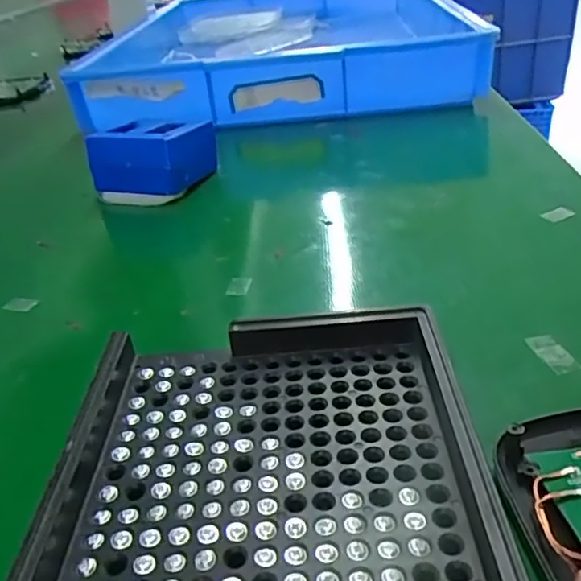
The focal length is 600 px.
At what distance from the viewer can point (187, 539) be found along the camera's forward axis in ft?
0.403

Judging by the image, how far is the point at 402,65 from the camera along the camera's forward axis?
1.262 feet

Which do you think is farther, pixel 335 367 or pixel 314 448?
pixel 335 367

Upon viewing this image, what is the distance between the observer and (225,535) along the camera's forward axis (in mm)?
123

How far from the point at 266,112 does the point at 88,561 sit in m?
0.336

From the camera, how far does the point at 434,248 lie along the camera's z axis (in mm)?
252

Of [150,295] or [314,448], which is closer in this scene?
[314,448]

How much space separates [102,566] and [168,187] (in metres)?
0.216

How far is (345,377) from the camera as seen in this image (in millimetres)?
160

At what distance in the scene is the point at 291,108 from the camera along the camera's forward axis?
0.405 m

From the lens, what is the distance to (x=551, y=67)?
5.379 ft

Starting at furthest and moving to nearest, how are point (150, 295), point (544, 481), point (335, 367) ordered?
point (150, 295) → point (335, 367) → point (544, 481)

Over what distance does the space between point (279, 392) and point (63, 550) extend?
62 millimetres

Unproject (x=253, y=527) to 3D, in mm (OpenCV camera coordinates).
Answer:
(-7, 49, 123)

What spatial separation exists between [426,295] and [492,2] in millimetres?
1558

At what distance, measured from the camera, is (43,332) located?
0.643m

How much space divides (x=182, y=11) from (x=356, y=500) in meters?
0.676

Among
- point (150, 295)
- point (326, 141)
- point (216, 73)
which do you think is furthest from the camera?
point (150, 295)

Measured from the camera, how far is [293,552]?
0.118 m

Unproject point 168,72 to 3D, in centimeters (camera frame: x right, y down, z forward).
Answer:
(-7.8, -14.0, 38.8)

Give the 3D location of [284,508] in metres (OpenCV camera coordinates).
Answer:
(-0.001, 0.046, 0.127)

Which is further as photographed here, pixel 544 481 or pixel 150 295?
pixel 150 295

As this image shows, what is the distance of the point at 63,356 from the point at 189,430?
0.552 m
